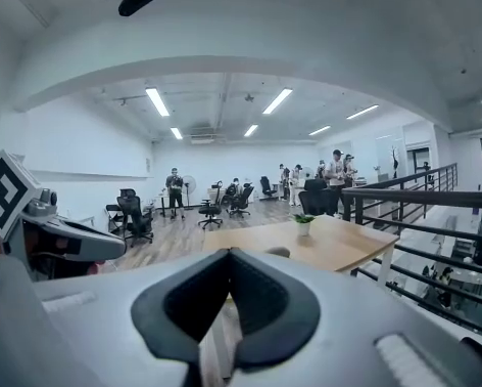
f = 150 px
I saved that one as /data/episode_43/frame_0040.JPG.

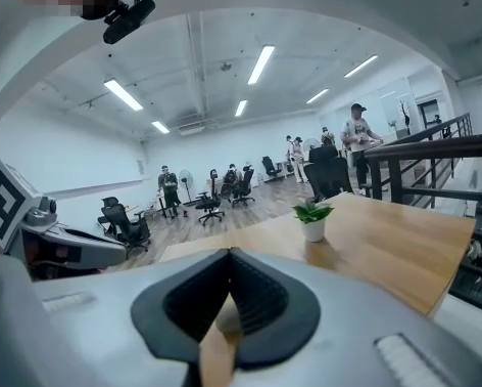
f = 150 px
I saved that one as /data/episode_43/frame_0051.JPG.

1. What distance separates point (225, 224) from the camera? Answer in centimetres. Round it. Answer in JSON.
{"estimate_cm": 317}
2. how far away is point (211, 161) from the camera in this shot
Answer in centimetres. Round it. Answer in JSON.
{"estimate_cm": 551}
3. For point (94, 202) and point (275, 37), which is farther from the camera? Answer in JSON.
{"estimate": "point (94, 202)"}
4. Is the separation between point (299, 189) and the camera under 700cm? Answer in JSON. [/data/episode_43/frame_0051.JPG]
{"estimate": true}
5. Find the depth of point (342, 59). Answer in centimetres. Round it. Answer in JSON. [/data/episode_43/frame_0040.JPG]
{"estimate_cm": 113}
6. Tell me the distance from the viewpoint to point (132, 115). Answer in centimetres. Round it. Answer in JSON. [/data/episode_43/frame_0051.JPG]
{"estimate_cm": 353}
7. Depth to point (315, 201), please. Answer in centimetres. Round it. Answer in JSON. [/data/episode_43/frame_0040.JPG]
{"estimate_cm": 227}
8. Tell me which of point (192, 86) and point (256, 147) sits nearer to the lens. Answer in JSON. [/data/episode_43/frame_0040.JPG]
{"estimate": "point (192, 86)"}
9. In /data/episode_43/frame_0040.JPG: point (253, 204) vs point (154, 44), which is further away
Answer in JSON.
{"estimate": "point (253, 204)"}
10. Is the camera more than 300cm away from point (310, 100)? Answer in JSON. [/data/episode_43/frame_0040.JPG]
{"estimate": true}
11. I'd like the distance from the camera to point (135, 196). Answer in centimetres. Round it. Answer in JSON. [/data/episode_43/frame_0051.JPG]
{"estimate_cm": 446}
